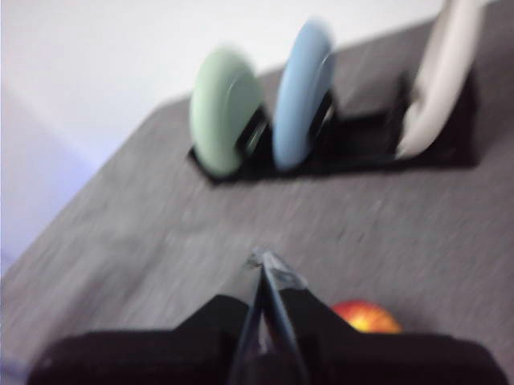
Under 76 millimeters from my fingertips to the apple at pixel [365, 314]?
No.

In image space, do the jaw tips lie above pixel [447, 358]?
Yes.

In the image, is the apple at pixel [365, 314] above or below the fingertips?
Below.

